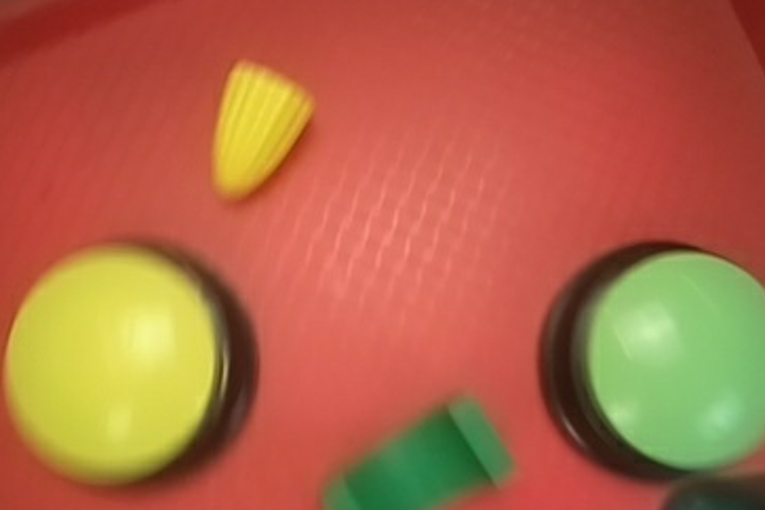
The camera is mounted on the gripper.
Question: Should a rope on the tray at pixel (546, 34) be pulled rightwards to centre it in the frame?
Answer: no

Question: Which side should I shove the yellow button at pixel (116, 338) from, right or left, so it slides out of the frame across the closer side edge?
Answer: right

